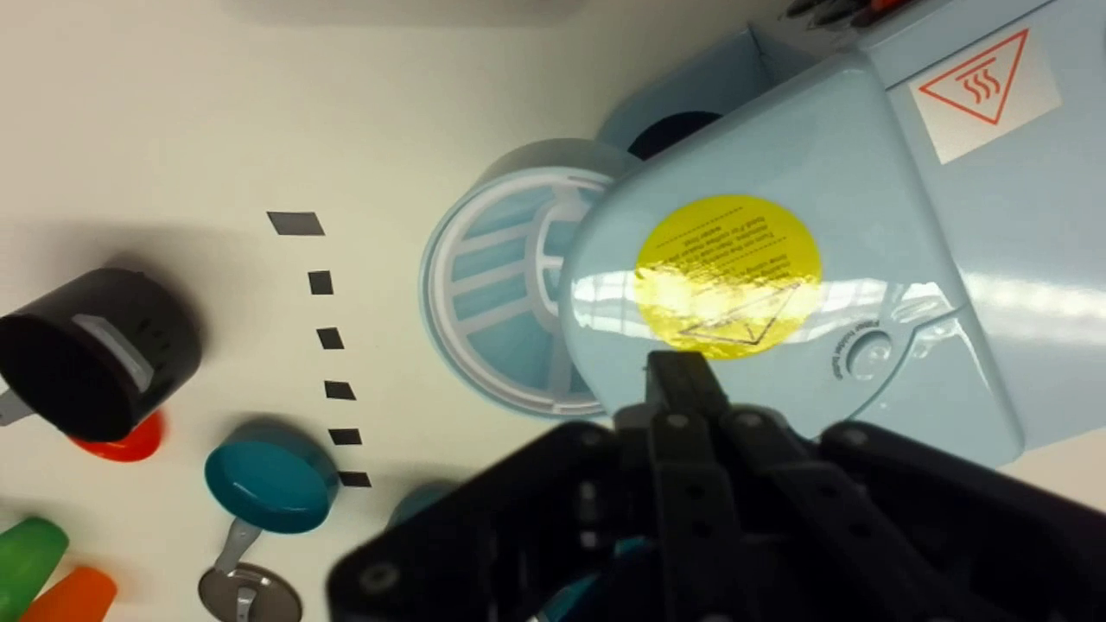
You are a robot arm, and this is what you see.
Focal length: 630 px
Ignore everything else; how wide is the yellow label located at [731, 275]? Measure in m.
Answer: approx. 0.064m
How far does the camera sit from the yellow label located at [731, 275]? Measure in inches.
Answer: approx. 8.8in
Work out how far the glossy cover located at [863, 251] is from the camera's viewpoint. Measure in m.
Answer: approx. 0.214m
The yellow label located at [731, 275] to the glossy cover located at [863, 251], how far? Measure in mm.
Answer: approx. 44mm
